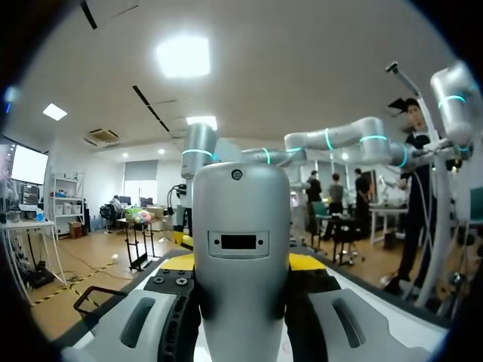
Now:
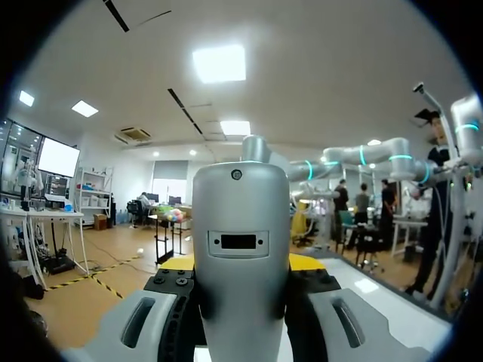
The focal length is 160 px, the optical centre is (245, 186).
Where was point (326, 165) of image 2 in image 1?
[287, 152]
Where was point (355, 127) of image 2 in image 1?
[326, 118]
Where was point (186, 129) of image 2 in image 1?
[153, 127]
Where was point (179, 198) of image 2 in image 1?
[150, 199]
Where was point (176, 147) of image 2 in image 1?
[144, 147]
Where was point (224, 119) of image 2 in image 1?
[190, 115]
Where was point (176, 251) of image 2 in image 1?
[150, 254]
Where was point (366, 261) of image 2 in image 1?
[344, 251]
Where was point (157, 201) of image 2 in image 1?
[129, 204]
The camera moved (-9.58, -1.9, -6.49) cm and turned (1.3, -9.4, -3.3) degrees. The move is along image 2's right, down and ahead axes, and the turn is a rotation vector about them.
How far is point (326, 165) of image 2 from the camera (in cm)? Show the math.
Same point in image 1: (287, 152)
Lens distortion: too large to triangulate
Depth by eye ≈ 73.7 cm
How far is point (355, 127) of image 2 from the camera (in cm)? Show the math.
Same point in image 1: (326, 118)
Lens distortion: too large to triangulate
Depth by eye ≈ 264.2 cm
